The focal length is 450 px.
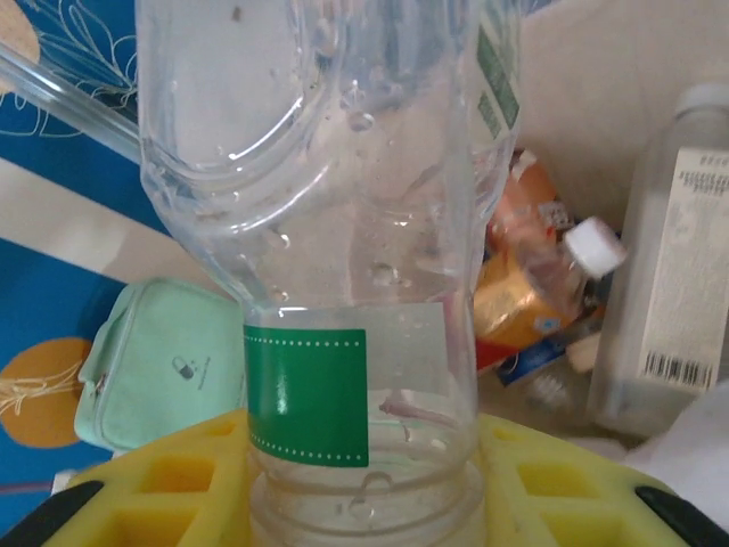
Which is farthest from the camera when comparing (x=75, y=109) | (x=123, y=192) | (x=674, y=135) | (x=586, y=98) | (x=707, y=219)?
(x=123, y=192)

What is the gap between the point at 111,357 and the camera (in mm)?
614

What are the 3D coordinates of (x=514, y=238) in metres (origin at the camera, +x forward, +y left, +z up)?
(0.311, -0.106, 0.024)

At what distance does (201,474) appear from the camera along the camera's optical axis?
0.067 metres

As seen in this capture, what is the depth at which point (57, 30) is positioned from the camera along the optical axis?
1.910ft

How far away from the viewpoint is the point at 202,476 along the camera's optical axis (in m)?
0.067

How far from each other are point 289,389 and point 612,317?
0.796 ft

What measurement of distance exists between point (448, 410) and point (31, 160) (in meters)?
0.800

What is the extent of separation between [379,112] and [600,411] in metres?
0.229

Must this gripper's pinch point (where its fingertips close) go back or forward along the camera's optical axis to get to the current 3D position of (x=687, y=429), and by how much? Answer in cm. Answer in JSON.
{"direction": "forward", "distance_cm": 6.3}

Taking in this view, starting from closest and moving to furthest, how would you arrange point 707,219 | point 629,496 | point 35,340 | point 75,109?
point 629,496 → point 707,219 → point 35,340 → point 75,109

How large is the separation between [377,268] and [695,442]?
146 millimetres

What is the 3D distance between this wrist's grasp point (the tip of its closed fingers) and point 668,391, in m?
0.191

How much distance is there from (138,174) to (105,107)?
4.66 inches

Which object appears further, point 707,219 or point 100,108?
point 100,108

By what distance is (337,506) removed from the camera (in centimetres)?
6.3

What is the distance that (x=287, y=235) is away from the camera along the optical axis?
76 millimetres

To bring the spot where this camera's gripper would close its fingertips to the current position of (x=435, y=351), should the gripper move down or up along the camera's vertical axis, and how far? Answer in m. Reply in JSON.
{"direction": "up", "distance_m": 0.021}

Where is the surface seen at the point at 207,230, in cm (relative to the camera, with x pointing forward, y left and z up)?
(8.2, 2.8, 0.8)

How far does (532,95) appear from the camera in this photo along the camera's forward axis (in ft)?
1.028

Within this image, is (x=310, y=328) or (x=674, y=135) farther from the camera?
(x=674, y=135)

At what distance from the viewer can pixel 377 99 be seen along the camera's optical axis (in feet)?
0.256

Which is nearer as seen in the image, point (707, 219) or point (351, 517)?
point (351, 517)

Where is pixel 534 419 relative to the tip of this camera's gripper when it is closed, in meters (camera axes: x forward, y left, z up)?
(0.222, -0.121, -0.070)

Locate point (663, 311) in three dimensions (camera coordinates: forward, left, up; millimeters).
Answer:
(222, -151, -19)

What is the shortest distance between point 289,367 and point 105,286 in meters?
0.775

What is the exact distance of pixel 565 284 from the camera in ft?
0.830
